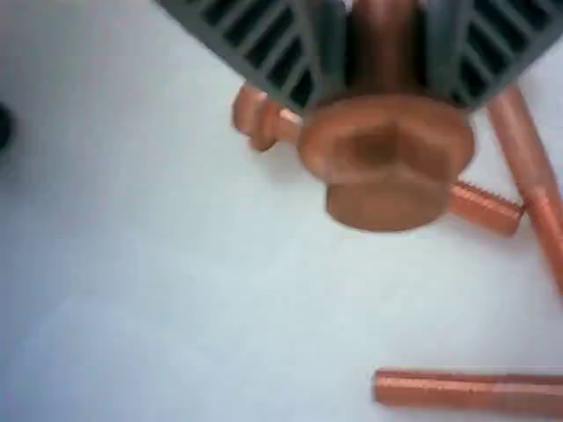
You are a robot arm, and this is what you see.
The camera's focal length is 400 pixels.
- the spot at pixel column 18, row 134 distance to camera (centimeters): 19.8
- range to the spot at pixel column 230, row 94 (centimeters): 19.4
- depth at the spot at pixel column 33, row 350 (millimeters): 239
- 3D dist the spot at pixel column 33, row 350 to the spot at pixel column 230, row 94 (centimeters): 19.1
